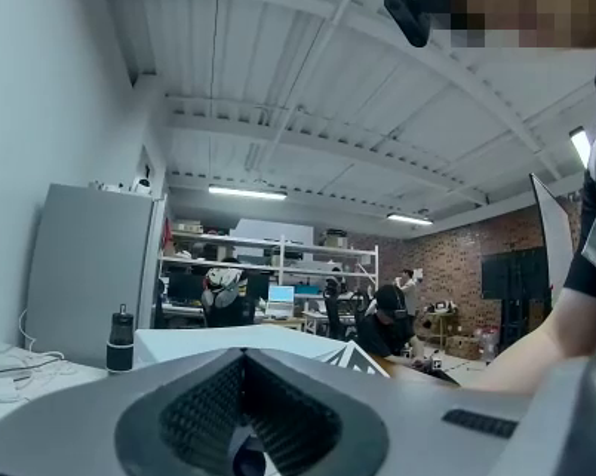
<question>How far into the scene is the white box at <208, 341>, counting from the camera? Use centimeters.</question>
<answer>44.5</answer>
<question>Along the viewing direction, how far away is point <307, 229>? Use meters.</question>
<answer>4.532</answer>
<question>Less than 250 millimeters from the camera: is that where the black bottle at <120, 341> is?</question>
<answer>no</answer>
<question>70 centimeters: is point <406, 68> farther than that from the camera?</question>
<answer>yes</answer>
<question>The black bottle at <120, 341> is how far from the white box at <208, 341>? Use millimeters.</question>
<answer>361</answer>
